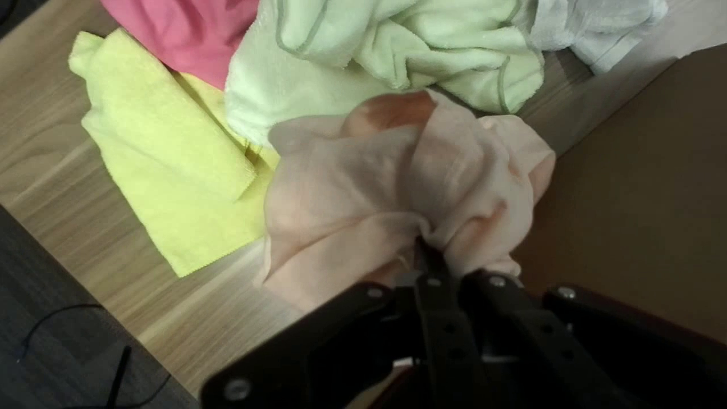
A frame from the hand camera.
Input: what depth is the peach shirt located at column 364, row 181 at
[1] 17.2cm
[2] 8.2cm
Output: 1
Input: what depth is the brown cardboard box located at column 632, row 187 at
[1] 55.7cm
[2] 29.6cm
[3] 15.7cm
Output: 2
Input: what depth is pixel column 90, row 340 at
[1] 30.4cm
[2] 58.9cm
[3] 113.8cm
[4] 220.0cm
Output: 3
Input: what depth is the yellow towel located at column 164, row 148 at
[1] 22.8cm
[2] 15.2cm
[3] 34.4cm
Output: 3
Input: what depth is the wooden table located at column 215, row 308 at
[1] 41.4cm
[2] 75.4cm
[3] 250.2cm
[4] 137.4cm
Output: 1
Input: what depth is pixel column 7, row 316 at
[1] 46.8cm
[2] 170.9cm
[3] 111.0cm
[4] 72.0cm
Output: 3
